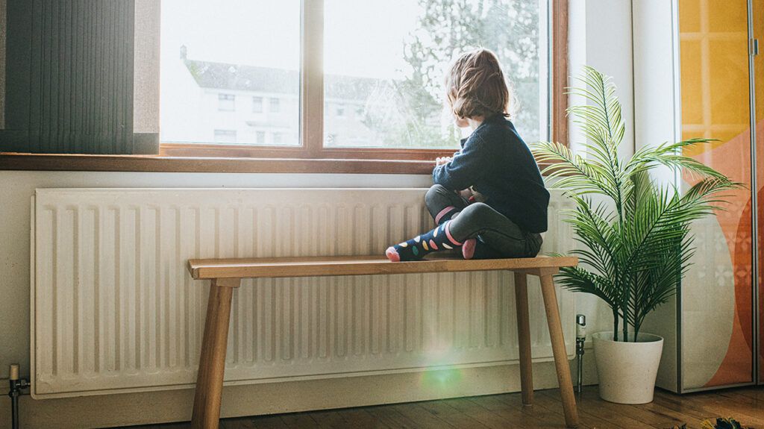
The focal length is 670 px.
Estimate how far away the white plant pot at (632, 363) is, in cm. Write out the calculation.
Edge pixels: (640, 333), (640, 404)
Actual size ~ 26.4 cm
Apparent size = 404 - 333 = 71 px
Depth = focal length * actual size / apparent size = 670 * 26.4 / 71 = 249.1 cm
